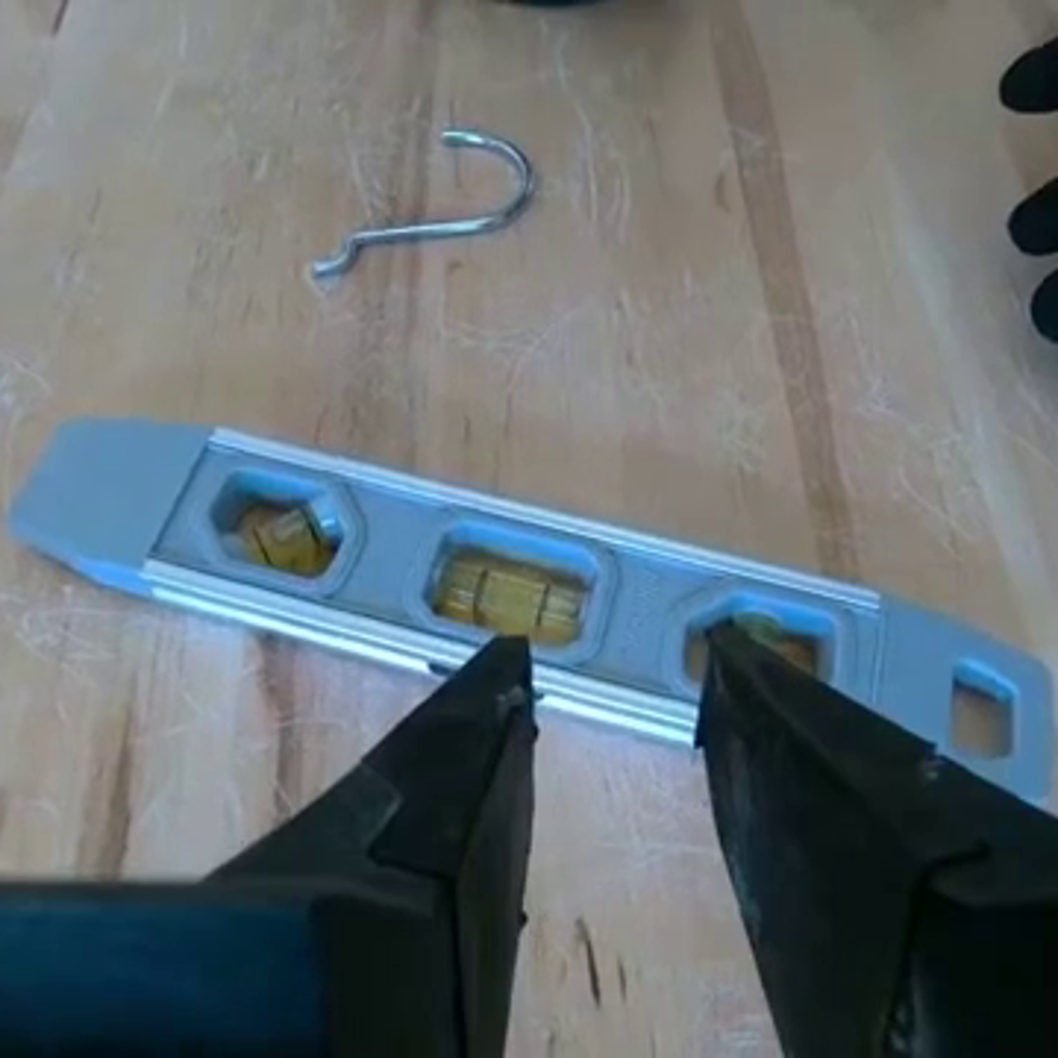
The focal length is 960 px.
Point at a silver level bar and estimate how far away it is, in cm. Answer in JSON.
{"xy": [380, 562], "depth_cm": 20.5}
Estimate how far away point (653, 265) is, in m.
0.270
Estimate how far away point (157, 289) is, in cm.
26.1
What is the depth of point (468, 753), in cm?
7.4
